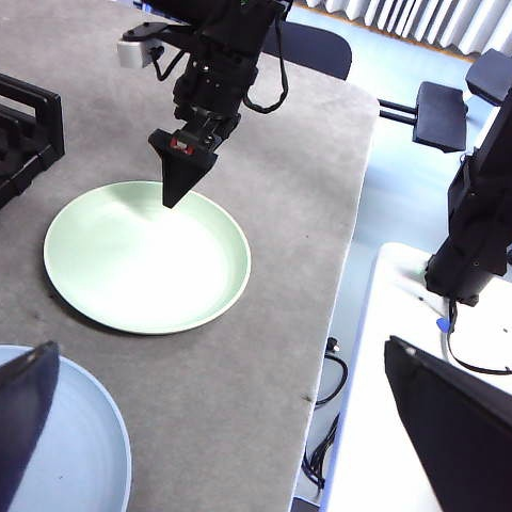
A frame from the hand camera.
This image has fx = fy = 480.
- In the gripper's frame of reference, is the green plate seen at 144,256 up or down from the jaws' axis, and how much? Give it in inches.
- 4.1 in down
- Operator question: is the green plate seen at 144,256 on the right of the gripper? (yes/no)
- No
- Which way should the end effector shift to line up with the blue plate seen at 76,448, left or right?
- Left
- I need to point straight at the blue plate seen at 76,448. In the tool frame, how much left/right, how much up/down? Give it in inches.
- 4.3 in left, 7.4 in down
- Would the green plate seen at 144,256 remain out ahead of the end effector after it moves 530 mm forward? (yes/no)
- No
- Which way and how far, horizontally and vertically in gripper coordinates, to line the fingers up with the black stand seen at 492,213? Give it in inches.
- 9.9 in right, 2.0 in down
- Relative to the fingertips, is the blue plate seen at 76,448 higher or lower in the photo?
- Lower
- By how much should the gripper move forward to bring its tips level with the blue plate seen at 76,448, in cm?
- Around 18.2 cm
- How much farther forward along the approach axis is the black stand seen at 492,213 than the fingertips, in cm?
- Around 33.7 cm
